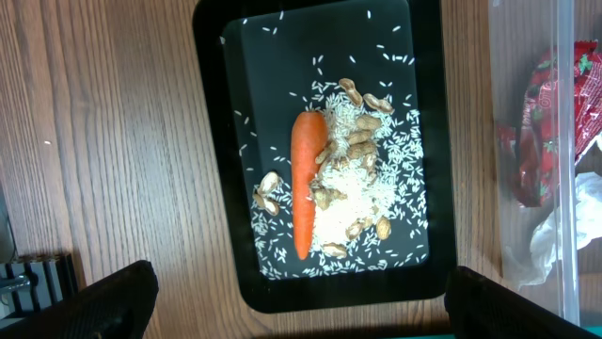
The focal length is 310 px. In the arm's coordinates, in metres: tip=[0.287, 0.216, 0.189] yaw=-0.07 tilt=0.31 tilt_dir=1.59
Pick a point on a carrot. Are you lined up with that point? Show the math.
Carrot: pixel (310, 130)
Where the gripper would land: (306, 181)
Gap right in the image ≈ 0.003 m
Gap up in the image ≈ 0.043 m
Image right, in the arm's axes = (cos(yaw), sin(yaw)) = (cos(-0.07), sin(-0.07)) = (0.998, -0.070)
Image up, in the arm's axes = (-sin(yaw), cos(yaw)) = (0.070, 0.998)
Move = gap right × image right + gap up × image up = 0.003 × (0.998, -0.070) + 0.043 × (0.070, 0.998) = (0.006, 0.043) m
New position = tip + move = (0.287, 0.216) + (0.006, 0.043) = (0.293, 0.259) m
Distance to move = √(0.006² + 0.043²) = 0.043 m
Lined up (within 0.02 m)? 0.043 ≥ 0.02, so no
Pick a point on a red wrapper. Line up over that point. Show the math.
Red wrapper: pixel (533, 182)
Where the gripper would land: (306, 181)
Gap right in the image ≈ 0.177 m
Gap up in the image ≈ 0.005 m
Image right, in the arm's axes = (cos(yaw), sin(yaw)) = (cos(-0.07), sin(-0.07)) = (0.998, -0.070)
Image up, in the arm's axes = (-sin(yaw), cos(yaw)) = (0.070, 0.998)
Move = gap right × image right + gap up × image up = 0.177 × (0.998, -0.070) + 0.005 × (0.070, 0.998) = (0.177, -0.007) m
New position = tip + move = (0.287, 0.216) + (0.177, -0.007) = (0.464, 0.209) m
Distance to move = √(0.177² + (-0.007)²) = 0.177 m
Lined up to begin with (within 0.02 m)? 0.177 ≥ 0.02, so no
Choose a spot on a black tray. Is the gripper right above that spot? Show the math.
Black tray: pixel (400, 283)
Where the gripper would land: (306, 181)
Gap right in the image ≈ 0.089 m
Gap up in the image ≈ -0.101 m
Image right, in the arm's axes = (cos(yaw), sin(yaw)) = (cos(-0.07), sin(-0.07)) = (0.998, -0.070)
Image up, in the arm's axes = (-sin(yaw), cos(yaw)) = (0.070, 0.998)
Move = gap right × image right + gap up × image up = 0.089 × (0.998, -0.070) + (-0.101) × (0.070, 0.998) = (0.082, -0.107) m
New position = tip + move = (0.287, 0.216) + (0.082, -0.107) = (0.369, 0.109) m
Distance to move = √(0.082² + (-0.107)²) = 0.135 m
Lined up (within 0.02 m)? 0.135 ≥ 0.02, so no
